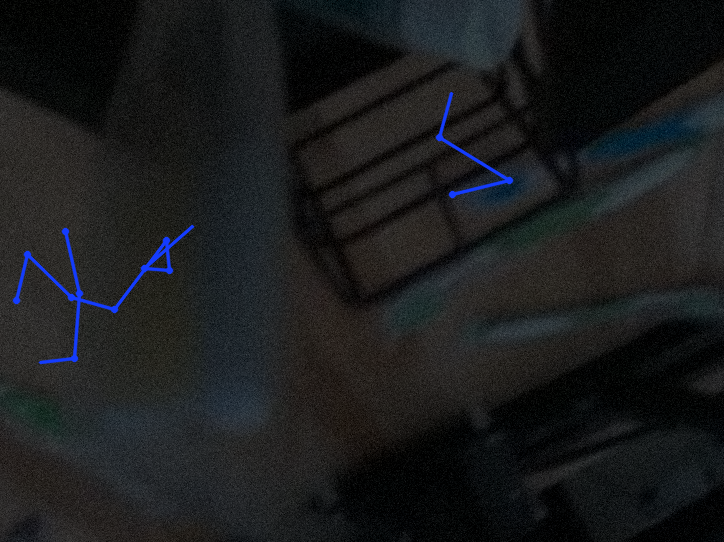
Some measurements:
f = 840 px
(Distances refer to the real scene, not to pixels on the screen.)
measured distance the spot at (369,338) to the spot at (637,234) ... 16 cm.
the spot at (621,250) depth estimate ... 46 cm.
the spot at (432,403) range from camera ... 51 cm.
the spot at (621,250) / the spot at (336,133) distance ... 21 cm.
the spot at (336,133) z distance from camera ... 32 cm.
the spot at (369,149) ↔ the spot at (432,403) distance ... 22 cm.
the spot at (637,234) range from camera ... 45 cm.
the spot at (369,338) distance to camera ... 43 cm.
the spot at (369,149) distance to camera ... 34 cm.
